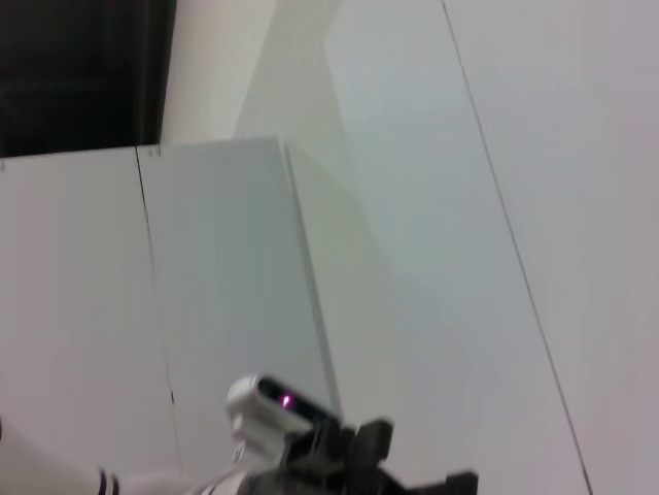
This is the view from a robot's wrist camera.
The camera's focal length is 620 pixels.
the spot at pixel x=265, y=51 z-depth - 163 centimeters
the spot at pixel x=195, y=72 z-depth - 253 centimeters
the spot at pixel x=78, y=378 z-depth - 139 centimeters
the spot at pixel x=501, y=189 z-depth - 78 centimeters
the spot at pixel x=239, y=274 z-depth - 152 centimeters
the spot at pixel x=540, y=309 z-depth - 74 centimeters
